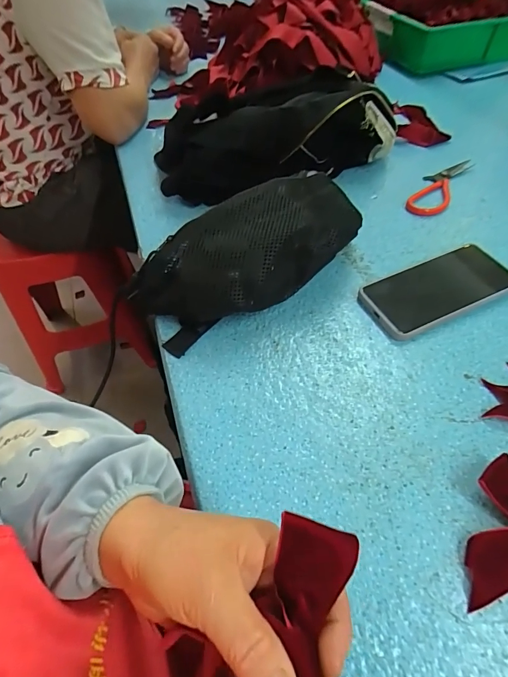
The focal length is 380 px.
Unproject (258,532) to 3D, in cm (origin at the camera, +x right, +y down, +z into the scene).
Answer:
(0.2, 10.5, 20.5)

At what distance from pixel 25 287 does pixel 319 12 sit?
2.664ft

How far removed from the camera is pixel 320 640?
0.176 m

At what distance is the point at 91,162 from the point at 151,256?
49.5cm

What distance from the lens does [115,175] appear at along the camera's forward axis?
2.505ft

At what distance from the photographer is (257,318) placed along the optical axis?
1.345 ft

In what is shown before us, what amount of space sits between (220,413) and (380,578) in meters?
0.173

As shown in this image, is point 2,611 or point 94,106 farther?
point 94,106

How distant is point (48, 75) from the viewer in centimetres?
59.4

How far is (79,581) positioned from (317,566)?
0.143m

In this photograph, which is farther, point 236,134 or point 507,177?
point 507,177

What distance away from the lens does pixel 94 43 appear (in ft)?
1.772

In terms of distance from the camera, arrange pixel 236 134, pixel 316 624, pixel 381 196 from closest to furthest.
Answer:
pixel 316 624
pixel 236 134
pixel 381 196

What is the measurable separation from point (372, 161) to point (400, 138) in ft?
0.326

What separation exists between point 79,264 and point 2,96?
329 mm

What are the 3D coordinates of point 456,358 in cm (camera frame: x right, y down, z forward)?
(19.7, 2.0, 37.0)

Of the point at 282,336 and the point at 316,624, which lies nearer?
the point at 316,624

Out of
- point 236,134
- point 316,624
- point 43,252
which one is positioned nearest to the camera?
point 316,624

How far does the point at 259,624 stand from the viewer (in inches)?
6.76

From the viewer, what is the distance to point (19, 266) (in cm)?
85.0

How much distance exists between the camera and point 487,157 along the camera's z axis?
0.575 meters

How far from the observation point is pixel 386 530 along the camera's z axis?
282mm

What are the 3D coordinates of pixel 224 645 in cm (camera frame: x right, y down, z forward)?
(-1.3, 13.5, 16.8)
